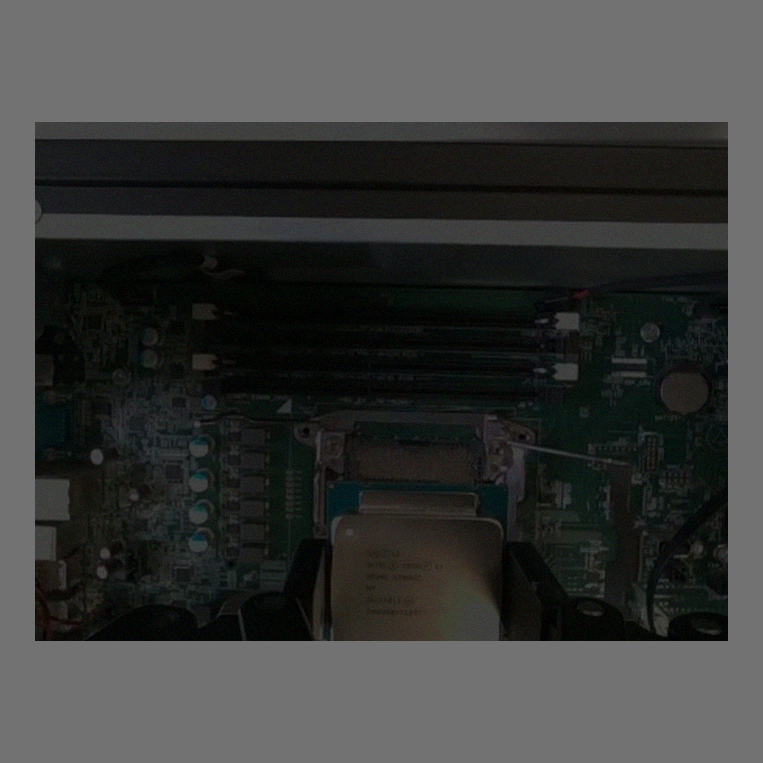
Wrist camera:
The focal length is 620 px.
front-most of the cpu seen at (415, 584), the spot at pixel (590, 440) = the cpu seen at (415, 584)
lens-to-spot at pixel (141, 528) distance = 27.1 centimetres
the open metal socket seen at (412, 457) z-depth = 26.3 centimetres
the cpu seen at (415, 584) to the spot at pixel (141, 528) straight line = 17.5 centimetres
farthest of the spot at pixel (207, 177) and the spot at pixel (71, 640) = the spot at pixel (71, 640)
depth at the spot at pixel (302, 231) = 11.4 centimetres
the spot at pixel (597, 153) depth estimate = 11.1 centimetres
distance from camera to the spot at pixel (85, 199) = 11.5 centimetres
